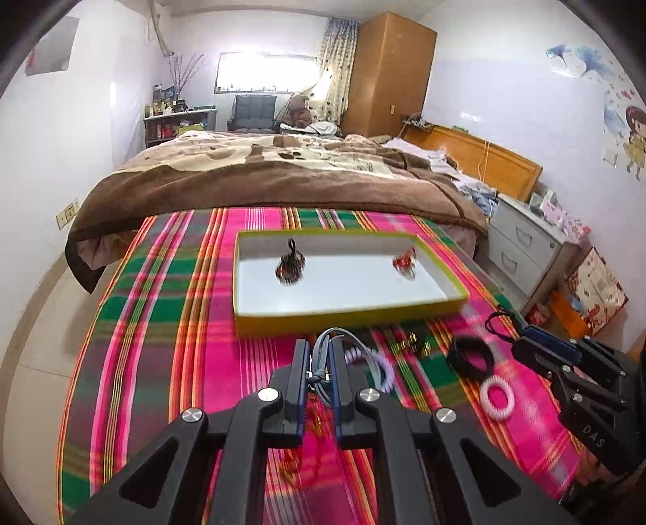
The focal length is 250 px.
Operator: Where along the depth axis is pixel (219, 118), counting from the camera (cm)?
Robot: 219.1 cm
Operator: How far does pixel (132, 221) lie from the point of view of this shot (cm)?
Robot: 56.0 cm
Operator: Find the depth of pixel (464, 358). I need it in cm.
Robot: 22.0 cm
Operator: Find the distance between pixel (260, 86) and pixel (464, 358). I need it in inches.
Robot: 122.7 in
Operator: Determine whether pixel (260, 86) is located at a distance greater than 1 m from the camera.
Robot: yes
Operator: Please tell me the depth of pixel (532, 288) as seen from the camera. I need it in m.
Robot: 0.776 m
